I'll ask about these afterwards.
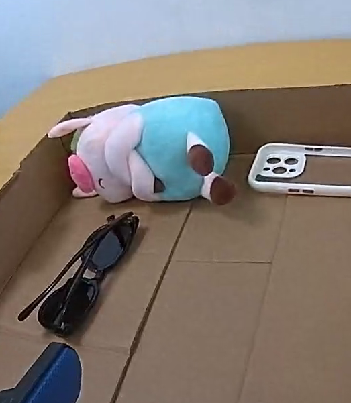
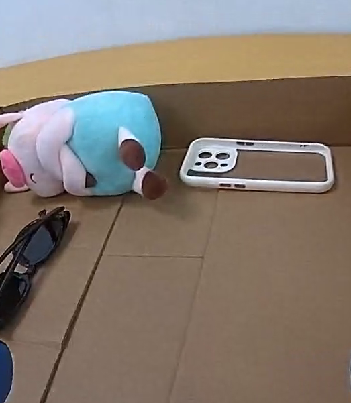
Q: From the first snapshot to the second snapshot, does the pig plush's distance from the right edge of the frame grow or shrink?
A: Grow
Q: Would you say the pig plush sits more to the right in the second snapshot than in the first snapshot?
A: No
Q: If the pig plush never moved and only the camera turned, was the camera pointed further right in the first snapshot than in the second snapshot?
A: No
